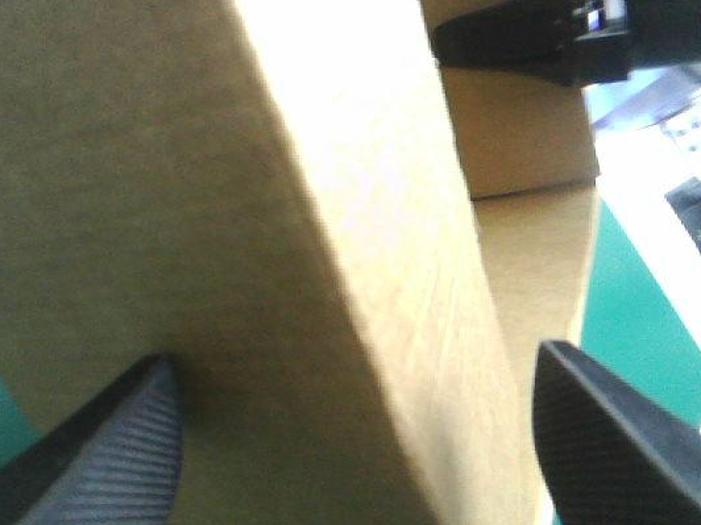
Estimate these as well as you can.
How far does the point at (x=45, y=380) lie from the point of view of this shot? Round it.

13 centimetres

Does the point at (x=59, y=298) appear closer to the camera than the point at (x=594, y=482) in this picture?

no

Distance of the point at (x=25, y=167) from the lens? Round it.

10 centimetres

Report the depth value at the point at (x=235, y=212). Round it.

10 centimetres

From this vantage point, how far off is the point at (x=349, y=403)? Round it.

11 centimetres

